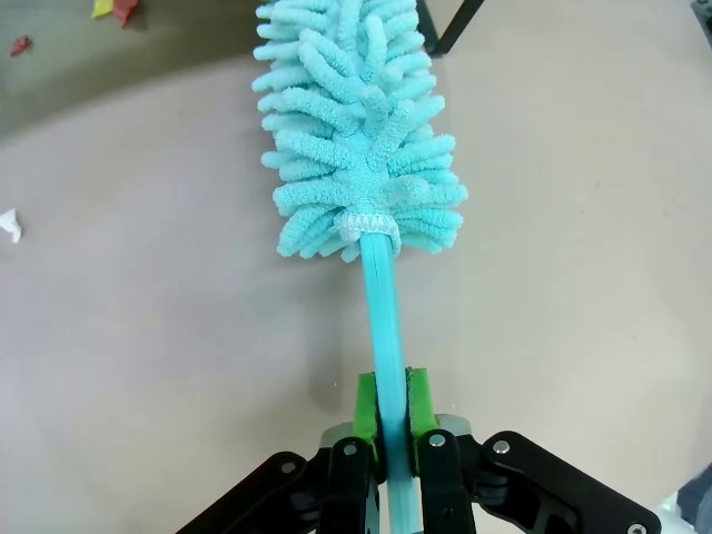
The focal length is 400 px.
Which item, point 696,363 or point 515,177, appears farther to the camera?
point 696,363

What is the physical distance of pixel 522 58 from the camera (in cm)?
24.2

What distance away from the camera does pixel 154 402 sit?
0.650 feet

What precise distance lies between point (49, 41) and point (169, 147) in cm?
14.5

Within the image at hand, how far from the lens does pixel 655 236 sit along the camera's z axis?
260 millimetres

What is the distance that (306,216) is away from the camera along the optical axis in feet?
0.429

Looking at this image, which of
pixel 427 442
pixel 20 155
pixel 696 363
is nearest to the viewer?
pixel 427 442

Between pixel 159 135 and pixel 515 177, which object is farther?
pixel 515 177

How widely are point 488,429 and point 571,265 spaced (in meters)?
0.120

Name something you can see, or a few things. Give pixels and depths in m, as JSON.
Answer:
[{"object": "teal fluffy duster", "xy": [356, 134], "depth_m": 0.127}, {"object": "black shelf leg", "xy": [456, 25], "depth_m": 0.196}, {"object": "white scrap", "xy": [10, 223], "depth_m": 0.182}]

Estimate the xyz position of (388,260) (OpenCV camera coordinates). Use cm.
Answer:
(1.0, -0.4, 12.7)

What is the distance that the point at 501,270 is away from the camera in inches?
9.20

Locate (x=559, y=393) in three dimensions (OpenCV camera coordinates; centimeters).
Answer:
(13.5, 8.0, 24.0)

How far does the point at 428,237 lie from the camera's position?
14.9 centimetres

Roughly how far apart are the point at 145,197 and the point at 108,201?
24 mm

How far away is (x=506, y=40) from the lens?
24.1 cm

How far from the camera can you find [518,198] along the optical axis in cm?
23.7

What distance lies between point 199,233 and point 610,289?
0.888ft
